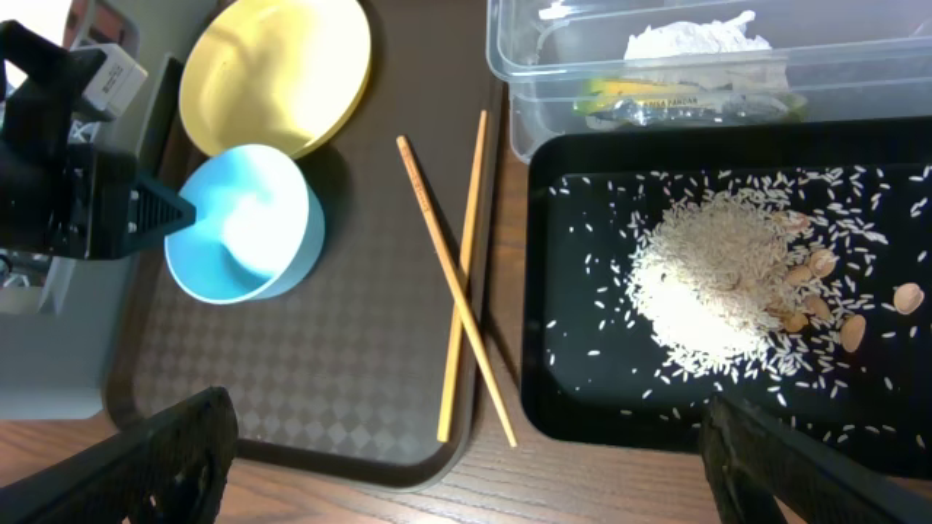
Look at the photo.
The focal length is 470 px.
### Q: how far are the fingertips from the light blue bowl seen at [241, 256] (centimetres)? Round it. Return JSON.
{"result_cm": 34}

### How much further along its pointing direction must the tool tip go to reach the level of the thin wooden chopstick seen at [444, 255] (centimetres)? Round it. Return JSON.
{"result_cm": 23}

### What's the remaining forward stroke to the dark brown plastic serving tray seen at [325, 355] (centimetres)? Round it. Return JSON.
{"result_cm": 21}

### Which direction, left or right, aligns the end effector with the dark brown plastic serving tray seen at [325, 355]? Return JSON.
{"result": "left"}

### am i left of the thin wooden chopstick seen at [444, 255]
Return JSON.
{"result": false}

